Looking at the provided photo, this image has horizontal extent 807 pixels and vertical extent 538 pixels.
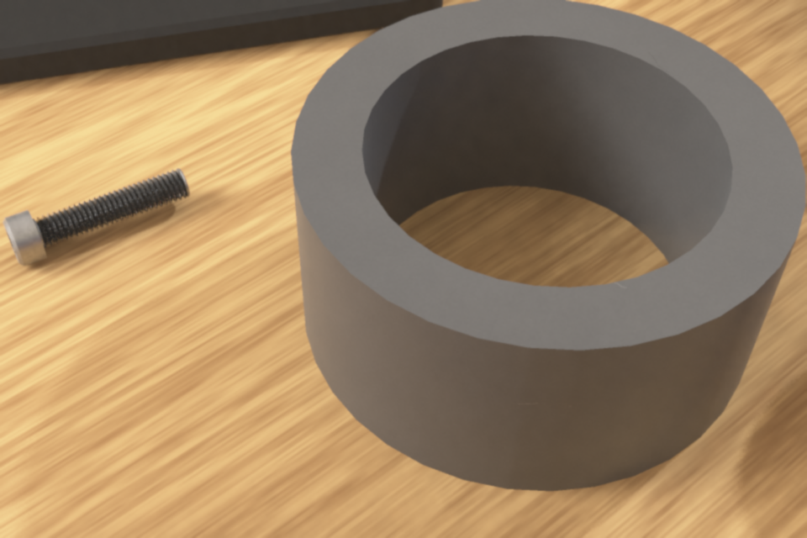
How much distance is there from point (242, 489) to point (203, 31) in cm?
14.5

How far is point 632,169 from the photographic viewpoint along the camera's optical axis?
10.88 inches

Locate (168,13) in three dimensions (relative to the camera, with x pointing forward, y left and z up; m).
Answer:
(0.324, 0.067, 0.073)

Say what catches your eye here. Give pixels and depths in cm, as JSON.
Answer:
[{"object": "bolt", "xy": [91, 214], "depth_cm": 27.5}]

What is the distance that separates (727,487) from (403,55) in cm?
11.7

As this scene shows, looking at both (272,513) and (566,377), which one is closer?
(566,377)

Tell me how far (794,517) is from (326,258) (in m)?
0.109

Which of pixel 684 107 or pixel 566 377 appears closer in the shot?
pixel 566 377

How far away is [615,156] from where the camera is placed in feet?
0.912

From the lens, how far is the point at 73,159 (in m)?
0.301

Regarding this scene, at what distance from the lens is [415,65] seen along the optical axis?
0.253m

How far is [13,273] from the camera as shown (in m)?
0.274

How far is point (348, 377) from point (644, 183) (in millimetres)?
90

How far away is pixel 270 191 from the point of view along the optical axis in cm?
29.4

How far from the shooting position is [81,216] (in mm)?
274

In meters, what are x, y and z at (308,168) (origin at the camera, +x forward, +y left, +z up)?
(0.230, 0.019, 0.020)

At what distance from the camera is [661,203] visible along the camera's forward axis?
27.3cm

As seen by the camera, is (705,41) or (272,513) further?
(705,41)
